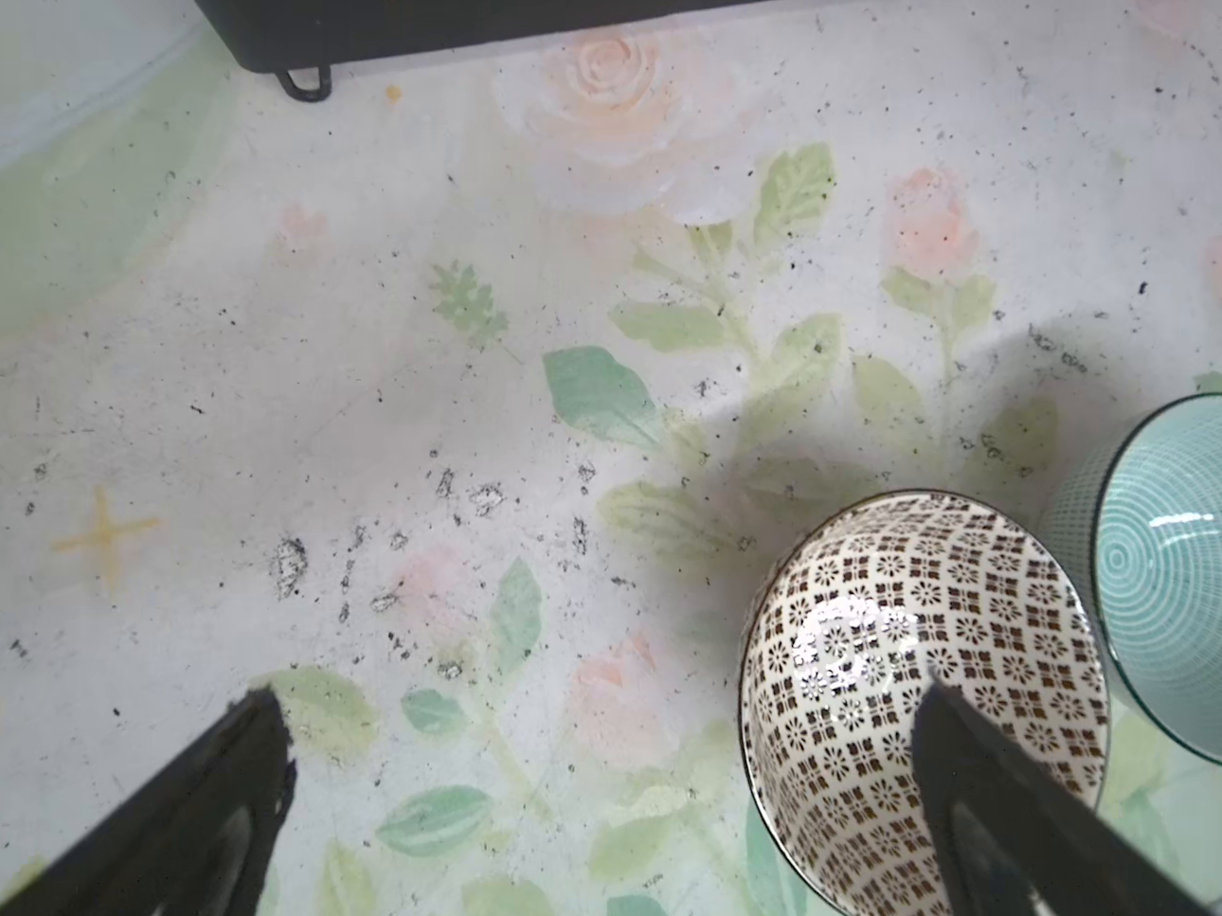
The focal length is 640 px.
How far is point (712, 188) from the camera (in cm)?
26.5
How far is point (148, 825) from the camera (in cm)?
6.7
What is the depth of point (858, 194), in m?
0.274
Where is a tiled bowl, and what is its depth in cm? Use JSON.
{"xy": [920, 593], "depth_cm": 23.7}
